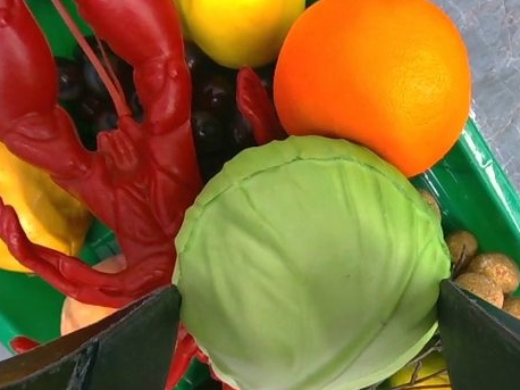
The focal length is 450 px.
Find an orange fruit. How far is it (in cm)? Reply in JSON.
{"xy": [371, 69], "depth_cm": 15.1}
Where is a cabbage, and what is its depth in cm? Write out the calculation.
Position in the image: (311, 268)
Edges: (195, 339), (420, 198)
Size in pixels = sqrt((420 - 195)**2 + (339 - 198)**2) = 266 px
True size ~ 8.7 cm
Distance = focal length * true size / size in pixels = 450 * 8.7 / 266 = 14.7 cm
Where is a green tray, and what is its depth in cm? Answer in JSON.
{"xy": [14, 305], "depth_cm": 21.9}
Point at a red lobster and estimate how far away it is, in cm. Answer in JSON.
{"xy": [140, 183], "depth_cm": 18.8}
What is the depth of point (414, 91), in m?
0.152
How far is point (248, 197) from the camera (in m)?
0.137
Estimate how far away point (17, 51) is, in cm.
16.4
